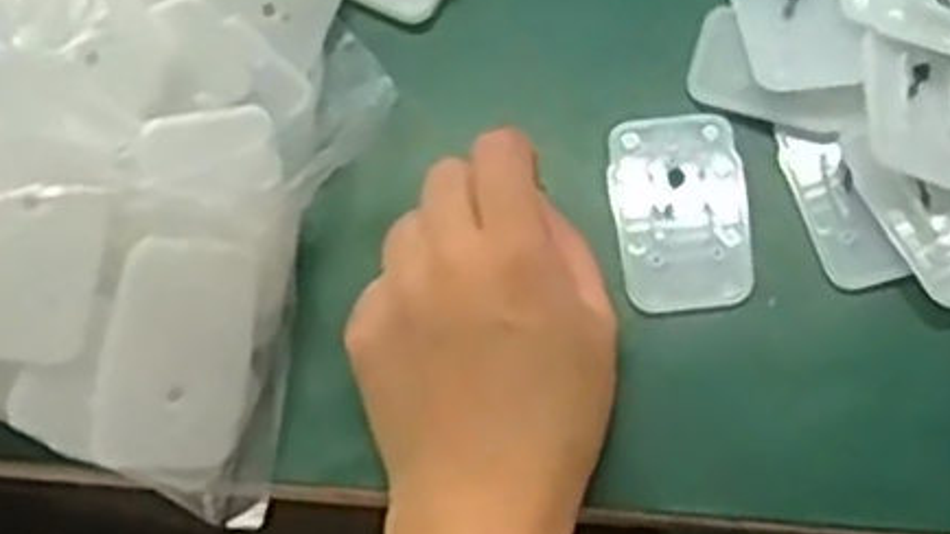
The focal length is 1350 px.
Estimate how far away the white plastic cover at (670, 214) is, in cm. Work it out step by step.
Edge pixels: (679, 115), (679, 314)
Real size ≈ 6.9 cm
Size in the image = 314 - 115 = 199 px
Distance = focal length * real size / size in the image = 1350 * 6.9 / 199 = 46.8 cm
